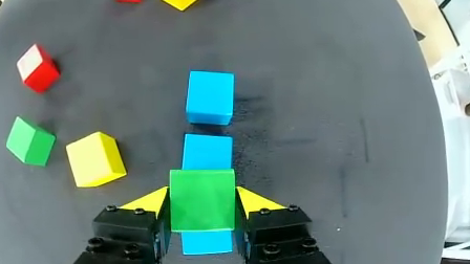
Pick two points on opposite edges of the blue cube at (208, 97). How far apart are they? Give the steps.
Actual span ≈ 3.0 cm
Edge pixels: (187, 97), (233, 99)
Span in the image = √((233 − 187)² + (99 − 97)²) = 46 px
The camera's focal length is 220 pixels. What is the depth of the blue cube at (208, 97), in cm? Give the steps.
Distance = focal length × actual span ÷ span in the image = 220 × 3.0 ÷ 46 = 14.3 cm
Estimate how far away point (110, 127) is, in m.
0.166
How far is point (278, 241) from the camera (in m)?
0.069
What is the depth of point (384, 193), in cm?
15.3
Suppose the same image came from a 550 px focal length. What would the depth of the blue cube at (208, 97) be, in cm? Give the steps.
Distance = focal length × actual span ÷ span in the image = 550 × 3.0 ÷ 46 = 35.9 cm
